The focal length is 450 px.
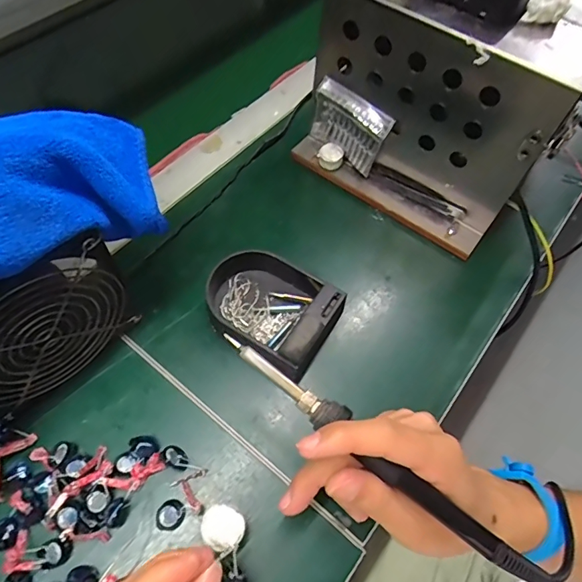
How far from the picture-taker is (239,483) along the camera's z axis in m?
0.308

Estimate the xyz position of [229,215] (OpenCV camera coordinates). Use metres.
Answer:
(-0.058, -0.070, 0.420)

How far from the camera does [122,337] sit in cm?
35.5

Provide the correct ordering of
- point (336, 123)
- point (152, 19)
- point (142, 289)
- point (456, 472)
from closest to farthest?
point (456, 472) < point (142, 289) < point (336, 123) < point (152, 19)

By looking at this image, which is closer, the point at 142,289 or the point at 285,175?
the point at 142,289

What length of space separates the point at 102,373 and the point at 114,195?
0.147m

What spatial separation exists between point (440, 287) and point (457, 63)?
0.588ft

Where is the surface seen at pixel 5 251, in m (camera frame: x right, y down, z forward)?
(-0.138, -0.019, 0.218)

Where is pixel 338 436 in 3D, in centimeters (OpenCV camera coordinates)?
(2.4, 7.4, 22.8)

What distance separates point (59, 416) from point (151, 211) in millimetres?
167

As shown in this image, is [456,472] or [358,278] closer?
[456,472]

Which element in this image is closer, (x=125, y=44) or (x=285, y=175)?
(x=285, y=175)

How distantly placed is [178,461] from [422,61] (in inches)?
13.13

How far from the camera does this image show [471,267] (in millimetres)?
410

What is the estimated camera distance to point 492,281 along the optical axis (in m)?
0.409

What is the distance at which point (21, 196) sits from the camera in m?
0.220

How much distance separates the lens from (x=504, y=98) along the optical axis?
317mm

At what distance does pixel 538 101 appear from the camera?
1.001 feet

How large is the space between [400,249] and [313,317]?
128mm

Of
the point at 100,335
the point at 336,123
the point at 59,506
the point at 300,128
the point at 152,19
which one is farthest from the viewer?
the point at 152,19

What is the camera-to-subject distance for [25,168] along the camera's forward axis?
8.72 inches

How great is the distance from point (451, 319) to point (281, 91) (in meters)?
0.310

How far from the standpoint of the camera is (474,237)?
41.1 centimetres
